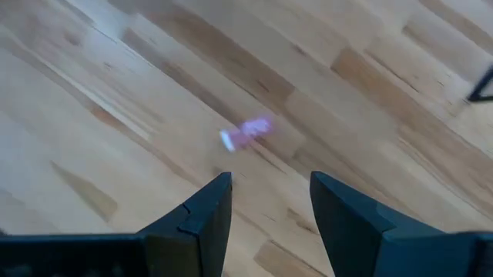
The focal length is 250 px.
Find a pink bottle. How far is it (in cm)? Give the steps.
Pixel: (246, 132)
Opposite edges: (223, 142), (271, 125)
Apparent size = √((271 − 223)² + (142 − 125)²) = 51 px
Physical size ≈ 6.6 cm
Depth = focal length × physical size ÷ apparent size = 250 × 6.6 ÷ 51 = 32.4 cm
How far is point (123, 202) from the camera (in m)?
0.34
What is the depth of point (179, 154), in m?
0.33
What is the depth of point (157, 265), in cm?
3.8
